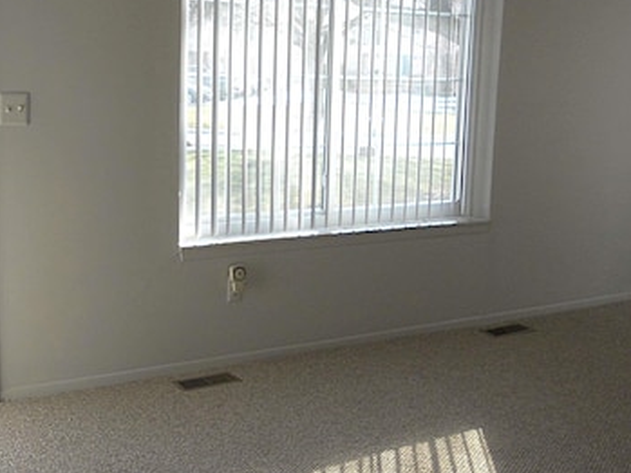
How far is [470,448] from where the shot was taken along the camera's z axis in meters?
3.27

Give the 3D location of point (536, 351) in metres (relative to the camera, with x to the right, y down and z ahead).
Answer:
(1.09, 0.57, 4.42)

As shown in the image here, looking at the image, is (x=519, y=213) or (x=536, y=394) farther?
(x=519, y=213)

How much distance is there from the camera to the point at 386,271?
4427 millimetres

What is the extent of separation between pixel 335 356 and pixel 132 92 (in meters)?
1.59

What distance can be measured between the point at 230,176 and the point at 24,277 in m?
1.01

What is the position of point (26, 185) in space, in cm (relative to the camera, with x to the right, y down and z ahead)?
(-115, -20, 337)

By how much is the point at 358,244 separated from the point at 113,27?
160 centimetres

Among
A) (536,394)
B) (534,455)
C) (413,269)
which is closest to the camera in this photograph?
(534,455)

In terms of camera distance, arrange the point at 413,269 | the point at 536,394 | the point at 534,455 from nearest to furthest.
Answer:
the point at 534,455 → the point at 536,394 → the point at 413,269

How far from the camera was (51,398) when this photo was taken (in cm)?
354

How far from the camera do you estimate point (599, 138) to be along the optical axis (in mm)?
5065

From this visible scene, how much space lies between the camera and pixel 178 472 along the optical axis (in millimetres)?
2962

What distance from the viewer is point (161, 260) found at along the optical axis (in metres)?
3.75

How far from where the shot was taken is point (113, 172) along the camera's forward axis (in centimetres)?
355

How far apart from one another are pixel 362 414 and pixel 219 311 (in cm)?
84

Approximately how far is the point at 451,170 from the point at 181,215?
5.17ft

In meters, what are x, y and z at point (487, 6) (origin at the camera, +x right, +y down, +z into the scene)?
(0.89, -1.20, 4.55)

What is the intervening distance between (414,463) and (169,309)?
130 centimetres

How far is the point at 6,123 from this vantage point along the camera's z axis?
10.7 ft

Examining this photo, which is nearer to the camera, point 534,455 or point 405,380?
point 534,455

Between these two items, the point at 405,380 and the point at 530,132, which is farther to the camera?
the point at 530,132

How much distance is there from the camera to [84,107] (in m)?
3.43
